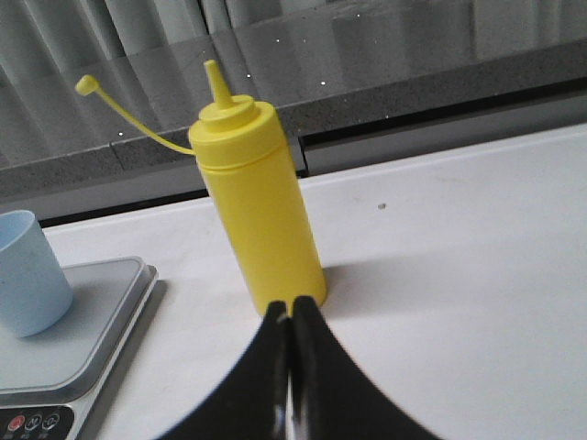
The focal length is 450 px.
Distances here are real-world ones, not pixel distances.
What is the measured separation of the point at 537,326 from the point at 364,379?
27.6 cm

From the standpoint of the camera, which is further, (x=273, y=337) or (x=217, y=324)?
(x=217, y=324)

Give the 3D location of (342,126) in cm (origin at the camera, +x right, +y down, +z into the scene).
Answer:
(5.9, -9.4, 51.5)

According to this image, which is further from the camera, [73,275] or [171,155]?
[171,155]

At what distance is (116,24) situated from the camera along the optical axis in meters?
1.09

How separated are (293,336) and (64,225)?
0.62 metres

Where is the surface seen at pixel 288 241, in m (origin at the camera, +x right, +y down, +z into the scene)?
(-0.002, 0.022, 0.305)

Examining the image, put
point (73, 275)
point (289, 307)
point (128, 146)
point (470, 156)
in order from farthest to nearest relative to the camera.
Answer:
point (128, 146) → point (470, 156) → point (73, 275) → point (289, 307)

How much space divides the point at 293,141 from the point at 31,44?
0.97 meters

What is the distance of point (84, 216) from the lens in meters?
0.64

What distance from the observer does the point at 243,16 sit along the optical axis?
1.07 metres

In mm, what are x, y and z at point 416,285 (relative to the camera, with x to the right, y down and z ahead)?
(101, 61, 362)

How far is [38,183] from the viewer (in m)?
0.59

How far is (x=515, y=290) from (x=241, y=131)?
23.0cm

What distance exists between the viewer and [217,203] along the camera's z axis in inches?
11.57

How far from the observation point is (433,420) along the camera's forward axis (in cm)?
26.9

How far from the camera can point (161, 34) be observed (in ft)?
3.71

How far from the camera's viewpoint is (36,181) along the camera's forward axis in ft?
1.94

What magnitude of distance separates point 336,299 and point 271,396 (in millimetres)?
307

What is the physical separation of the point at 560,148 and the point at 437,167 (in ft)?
0.40

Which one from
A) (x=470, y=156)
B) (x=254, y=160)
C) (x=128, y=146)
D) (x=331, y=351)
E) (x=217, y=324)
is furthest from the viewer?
(x=128, y=146)

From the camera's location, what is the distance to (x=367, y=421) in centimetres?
6.5

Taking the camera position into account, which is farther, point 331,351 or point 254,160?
point 254,160
